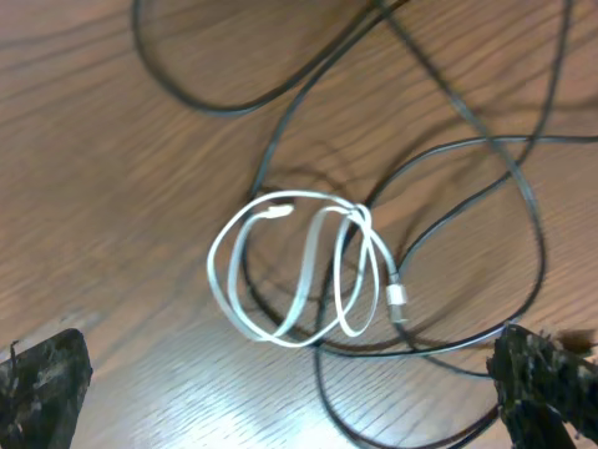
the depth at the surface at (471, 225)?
around 32 centimeters
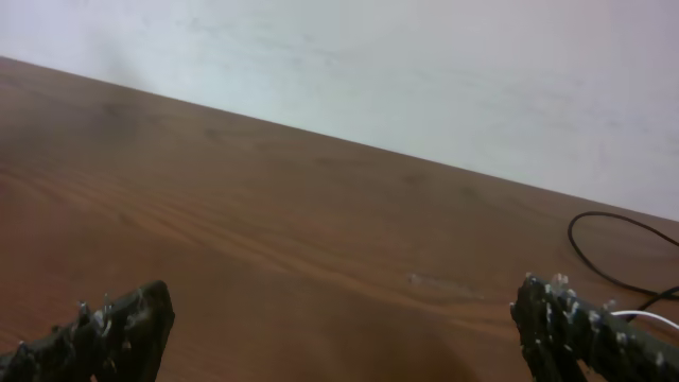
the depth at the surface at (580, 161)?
around 56 centimeters
